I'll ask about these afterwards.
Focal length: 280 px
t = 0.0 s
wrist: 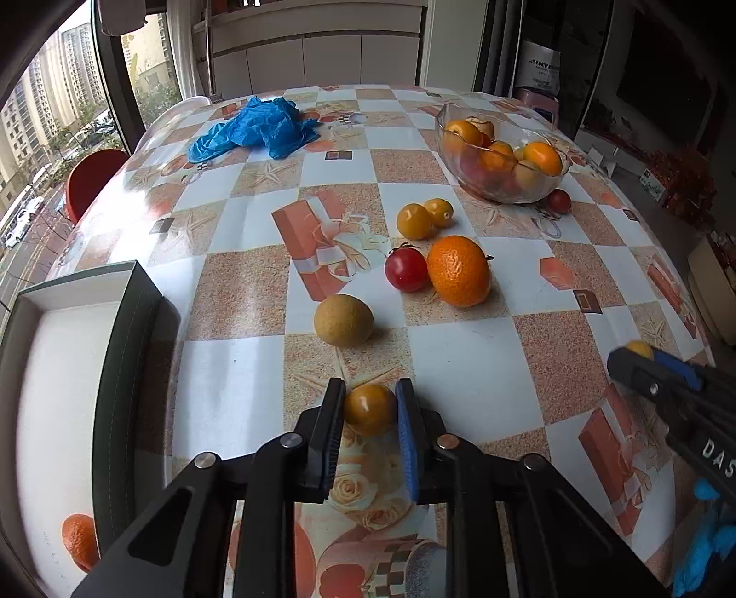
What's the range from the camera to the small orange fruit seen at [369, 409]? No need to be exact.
11 cm

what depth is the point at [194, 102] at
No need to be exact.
74 cm

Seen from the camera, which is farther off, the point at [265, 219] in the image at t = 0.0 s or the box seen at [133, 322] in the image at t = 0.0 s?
the point at [265, 219] in the image at t = 0.0 s

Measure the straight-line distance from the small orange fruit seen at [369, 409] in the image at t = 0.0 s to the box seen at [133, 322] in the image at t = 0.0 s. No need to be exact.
14 cm

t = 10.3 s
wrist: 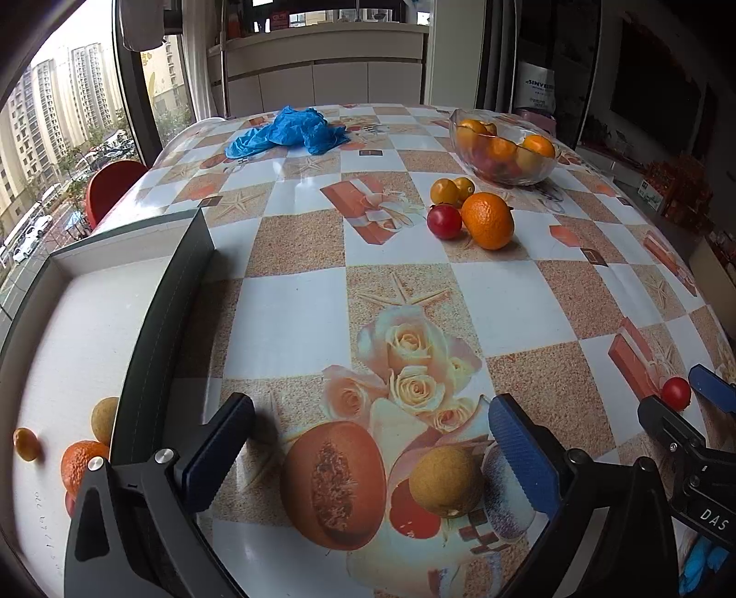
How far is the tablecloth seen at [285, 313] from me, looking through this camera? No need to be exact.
14 cm

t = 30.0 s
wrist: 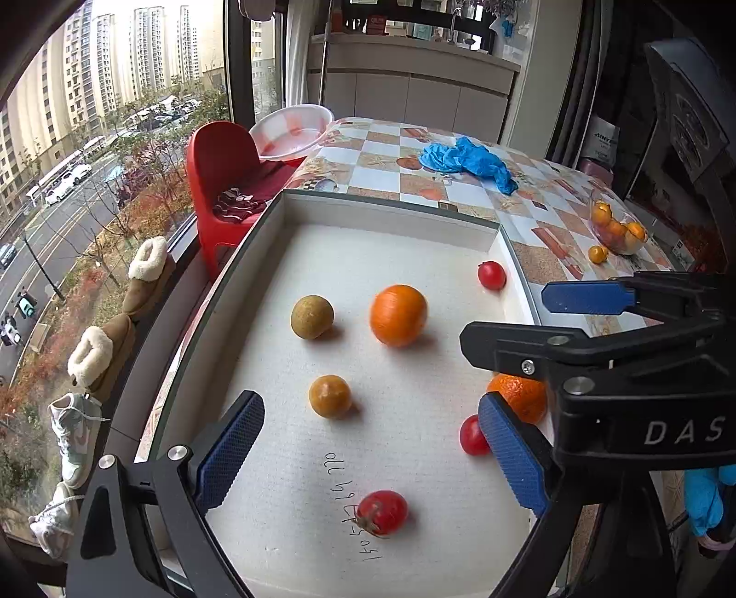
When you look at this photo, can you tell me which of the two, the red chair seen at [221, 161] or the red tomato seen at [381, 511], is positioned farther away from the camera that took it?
the red chair

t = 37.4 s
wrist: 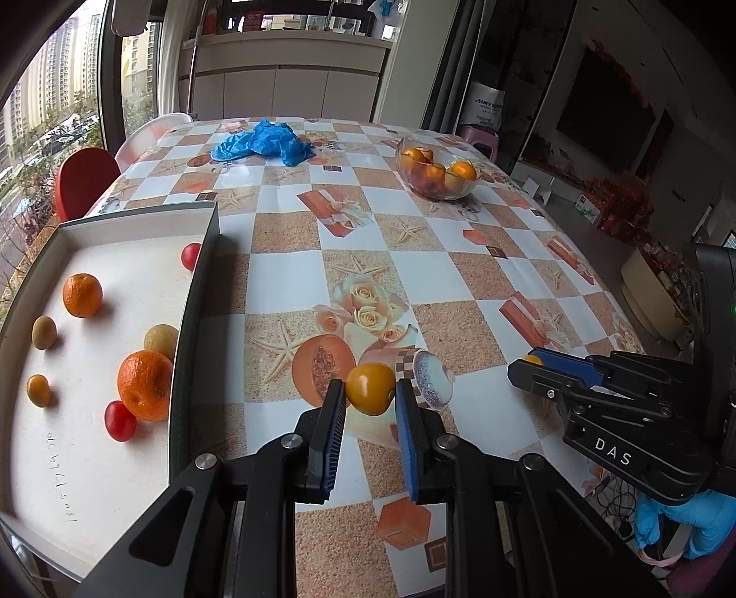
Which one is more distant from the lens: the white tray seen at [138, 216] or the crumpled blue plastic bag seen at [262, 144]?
the crumpled blue plastic bag

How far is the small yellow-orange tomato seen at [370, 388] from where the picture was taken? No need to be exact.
11 cm

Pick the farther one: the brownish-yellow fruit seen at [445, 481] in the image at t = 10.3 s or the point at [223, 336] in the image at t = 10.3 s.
the point at [223, 336] in the image at t = 10.3 s

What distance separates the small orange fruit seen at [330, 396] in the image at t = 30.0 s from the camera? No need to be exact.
13 cm

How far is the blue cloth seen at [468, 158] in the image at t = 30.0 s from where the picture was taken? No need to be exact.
38 cm

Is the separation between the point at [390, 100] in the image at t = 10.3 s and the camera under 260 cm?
yes

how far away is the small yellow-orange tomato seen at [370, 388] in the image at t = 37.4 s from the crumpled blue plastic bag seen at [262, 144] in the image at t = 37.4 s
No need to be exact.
39 cm

